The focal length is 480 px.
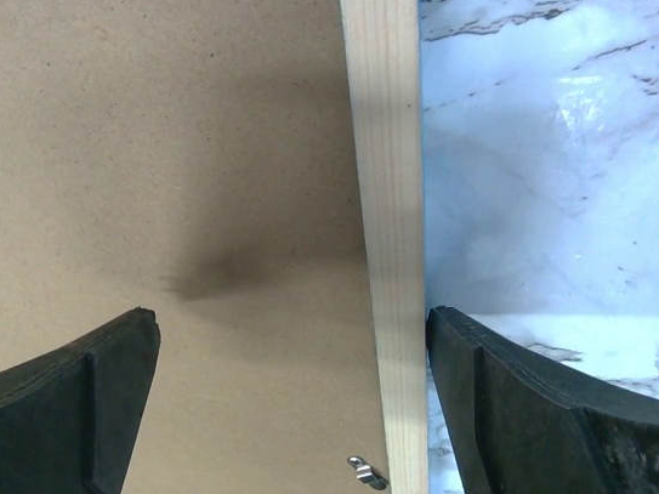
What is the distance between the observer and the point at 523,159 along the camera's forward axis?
0.12 metres

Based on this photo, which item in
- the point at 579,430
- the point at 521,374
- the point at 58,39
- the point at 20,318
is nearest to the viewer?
the point at 579,430

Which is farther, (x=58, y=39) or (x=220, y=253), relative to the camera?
(x=220, y=253)

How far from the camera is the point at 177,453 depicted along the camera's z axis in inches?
8.51

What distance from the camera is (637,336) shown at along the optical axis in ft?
0.49

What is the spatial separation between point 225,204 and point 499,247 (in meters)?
0.08

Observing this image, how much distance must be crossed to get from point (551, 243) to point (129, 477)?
0.744ft

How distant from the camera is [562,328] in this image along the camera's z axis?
0.501 ft

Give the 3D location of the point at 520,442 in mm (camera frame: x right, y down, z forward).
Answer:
(35, 36, 87)

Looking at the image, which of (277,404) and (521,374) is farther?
(277,404)

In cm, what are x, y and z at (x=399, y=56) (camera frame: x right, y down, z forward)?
(1.5, -4.1, 10.2)

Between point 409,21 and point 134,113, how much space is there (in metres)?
0.08

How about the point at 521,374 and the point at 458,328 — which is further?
the point at 458,328

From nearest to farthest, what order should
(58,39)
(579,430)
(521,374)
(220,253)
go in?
(579,430) < (521,374) < (58,39) < (220,253)

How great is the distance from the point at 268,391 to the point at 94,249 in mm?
81

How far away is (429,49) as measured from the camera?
0.11 m

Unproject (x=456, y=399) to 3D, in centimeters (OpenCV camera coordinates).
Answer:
(3.3, 3.9, 12.3)

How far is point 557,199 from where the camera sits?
0.13 metres

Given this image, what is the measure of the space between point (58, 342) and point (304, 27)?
6.15 inches

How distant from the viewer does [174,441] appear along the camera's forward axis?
211 millimetres

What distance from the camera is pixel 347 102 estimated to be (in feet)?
0.38

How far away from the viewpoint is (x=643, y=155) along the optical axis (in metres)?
0.12

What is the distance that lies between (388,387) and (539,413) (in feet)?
0.26
